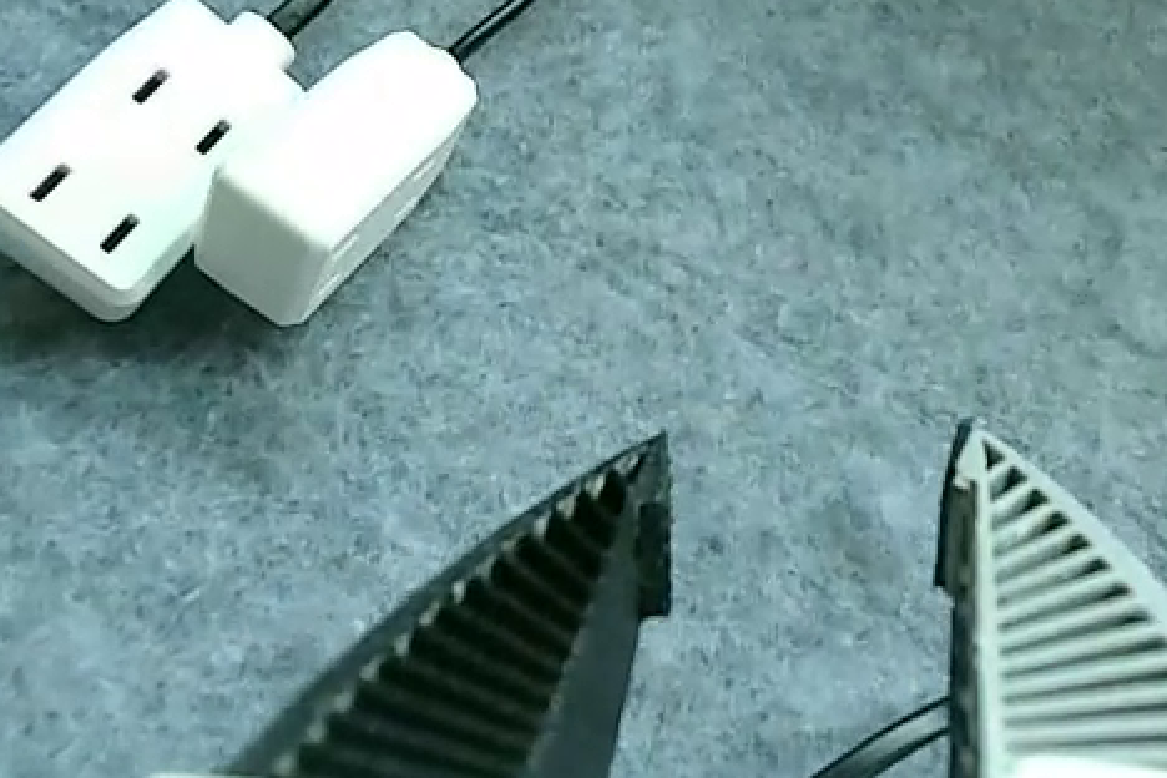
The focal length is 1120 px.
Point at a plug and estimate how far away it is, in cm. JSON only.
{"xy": [93, 190], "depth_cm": 17.2}
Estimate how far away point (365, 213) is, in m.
0.17
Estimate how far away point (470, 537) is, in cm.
19.1
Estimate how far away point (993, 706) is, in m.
0.09
